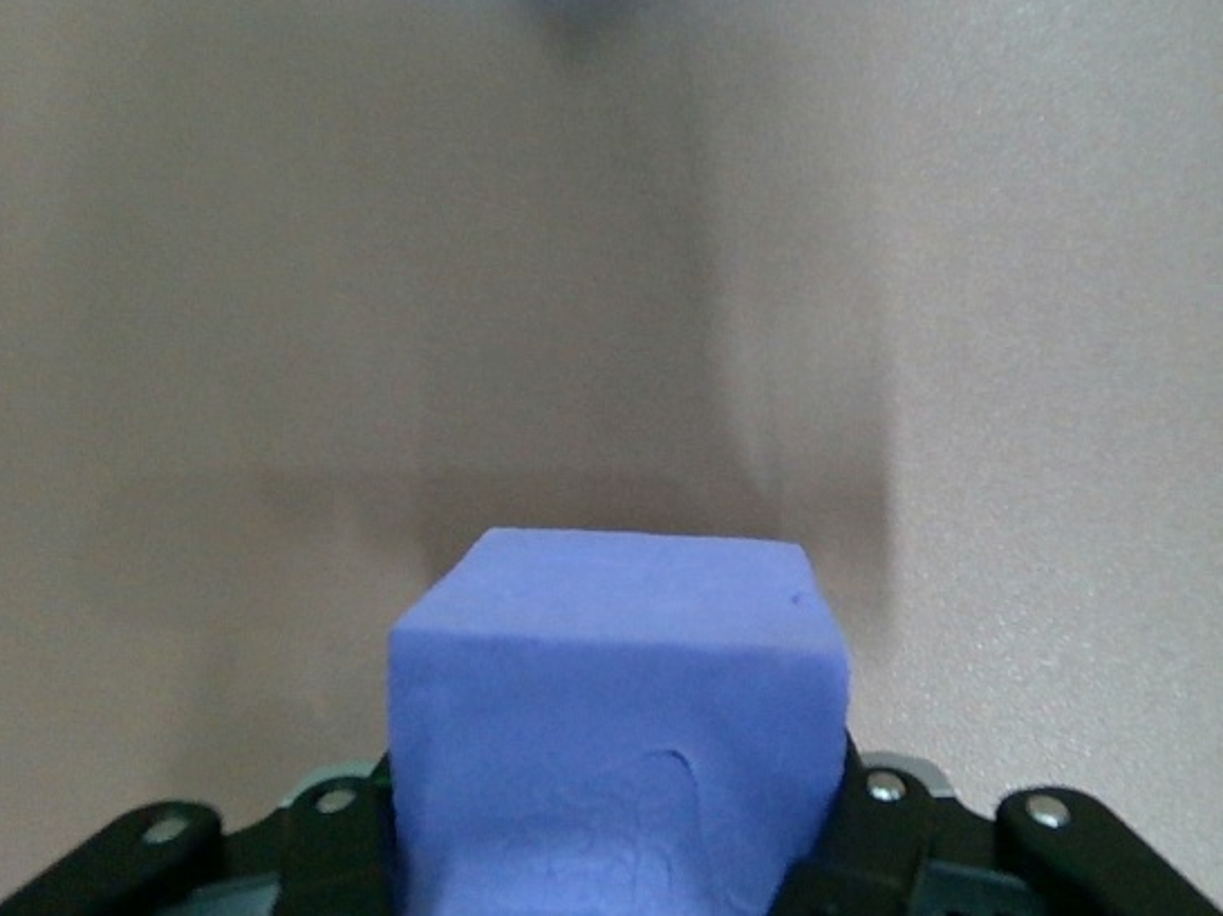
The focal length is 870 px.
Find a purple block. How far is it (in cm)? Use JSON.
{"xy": [619, 702], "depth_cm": 11.5}
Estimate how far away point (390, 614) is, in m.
0.184
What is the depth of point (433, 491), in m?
0.183
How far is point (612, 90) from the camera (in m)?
0.178
